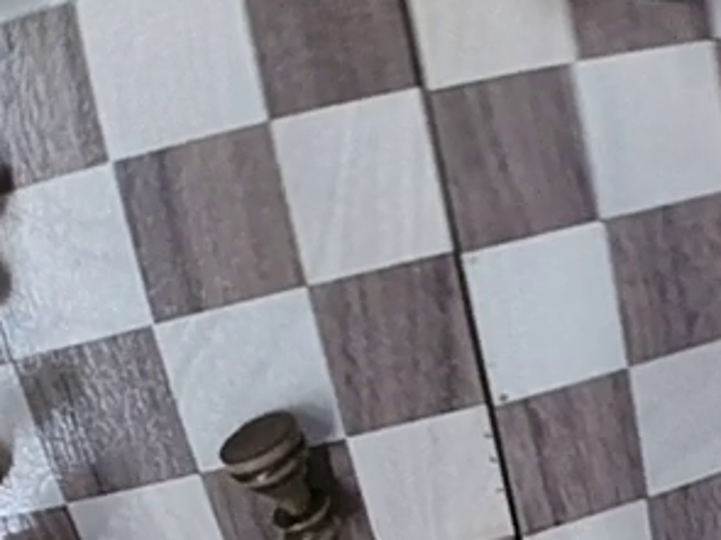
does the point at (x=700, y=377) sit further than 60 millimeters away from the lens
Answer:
yes
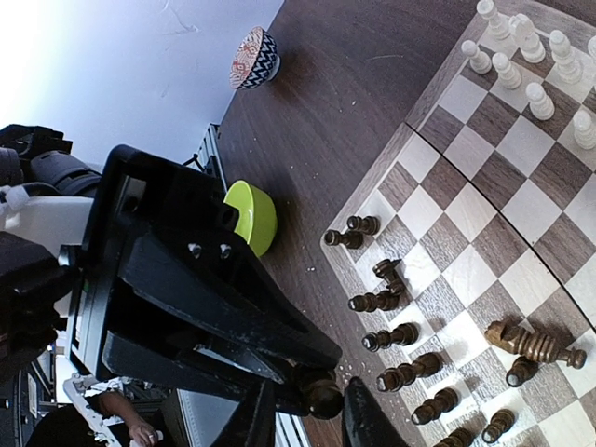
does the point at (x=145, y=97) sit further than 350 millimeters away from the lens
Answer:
yes
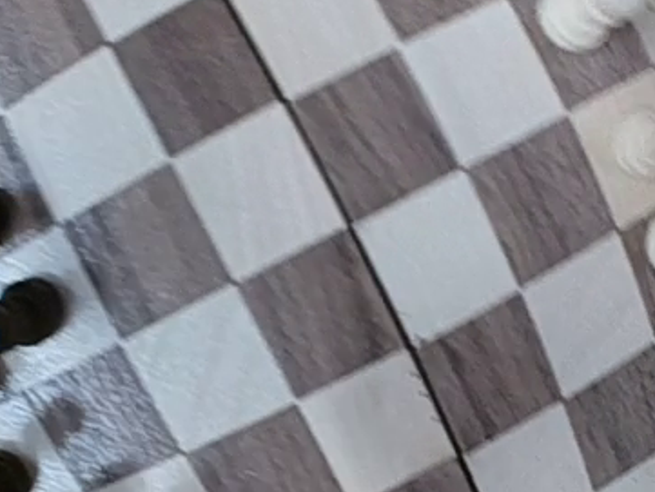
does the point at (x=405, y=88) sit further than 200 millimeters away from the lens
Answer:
no
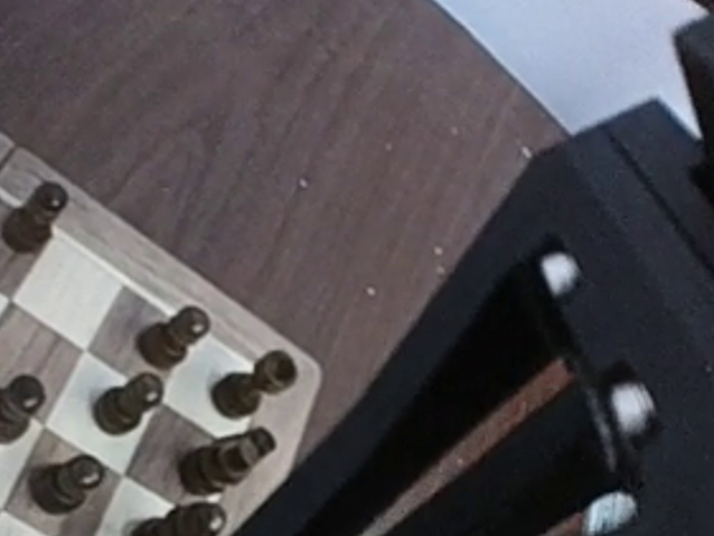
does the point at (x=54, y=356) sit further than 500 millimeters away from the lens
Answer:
no
